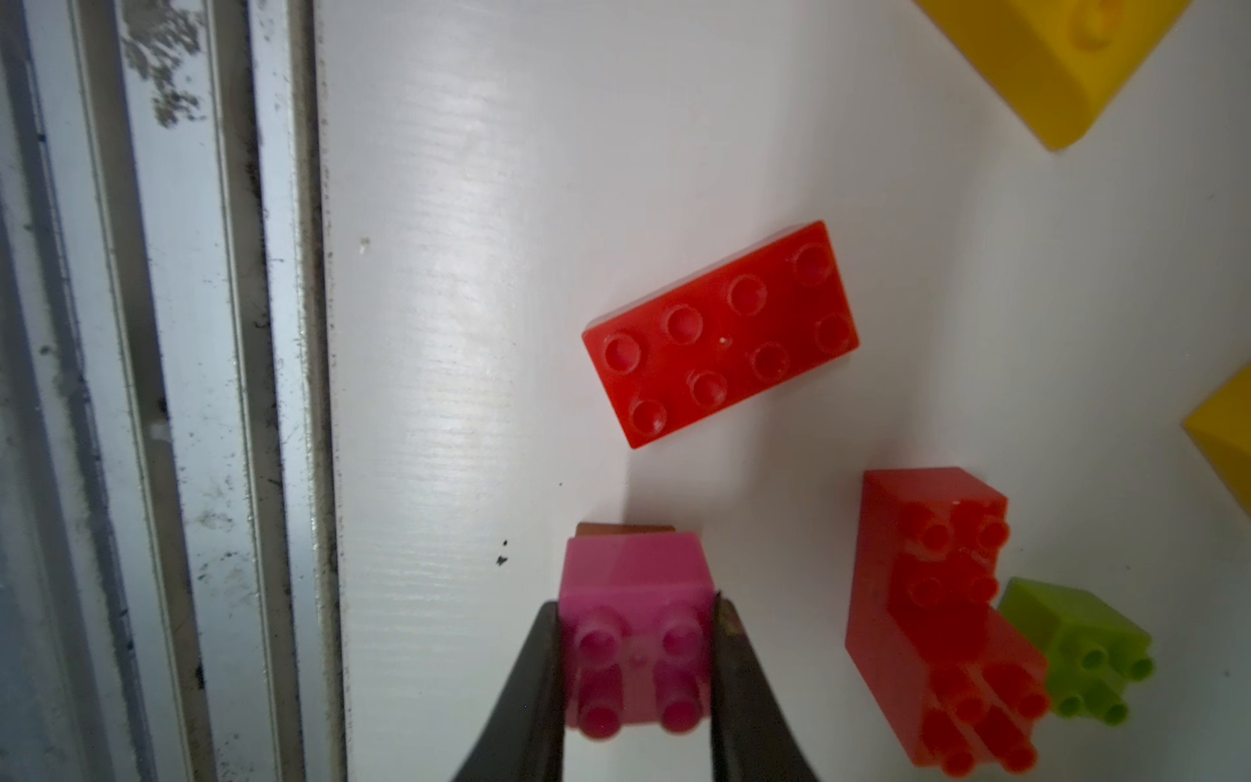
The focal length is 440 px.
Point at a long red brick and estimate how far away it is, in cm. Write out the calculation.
Pixel: (721, 330)
Endpoints: (605, 389), (841, 282)
Span in pixels = √((841 - 605)² + (389 - 282)²) = 259 px
Physical span ≈ 6.4 cm
Distance from the camera = focal length · physical span / span in pixels = 440 · 6.4 / 259 = 10.9 cm
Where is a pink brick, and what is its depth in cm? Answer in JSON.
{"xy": [633, 575], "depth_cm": 9.2}
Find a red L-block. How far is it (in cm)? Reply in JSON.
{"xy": [933, 610], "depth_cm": 12.5}
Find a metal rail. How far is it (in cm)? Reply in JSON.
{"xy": [203, 340], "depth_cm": 11.7}
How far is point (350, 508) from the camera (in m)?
0.133
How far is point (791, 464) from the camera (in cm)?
13.7
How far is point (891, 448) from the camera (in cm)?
13.7
